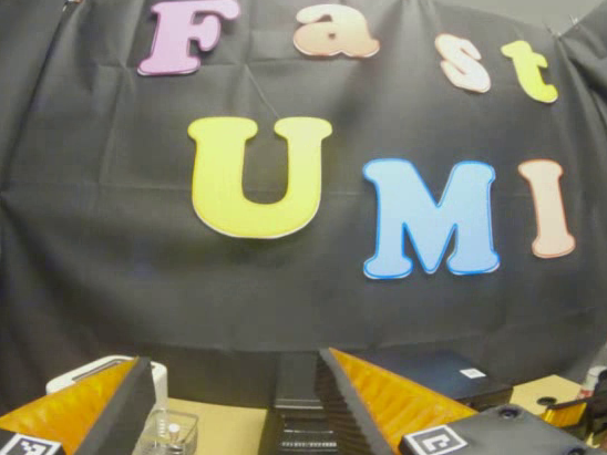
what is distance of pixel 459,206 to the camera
The estimated depth of pixel 459,206 from the camera is 0.85 m.
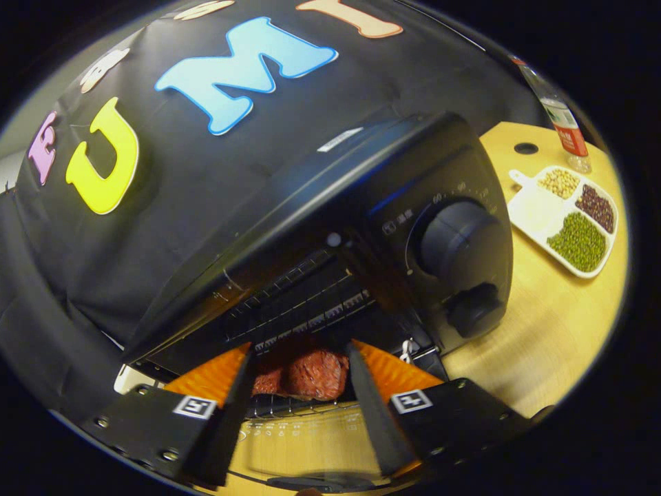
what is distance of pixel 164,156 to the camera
The estimated depth of pixel 164,156 from the camera is 0.34 m.
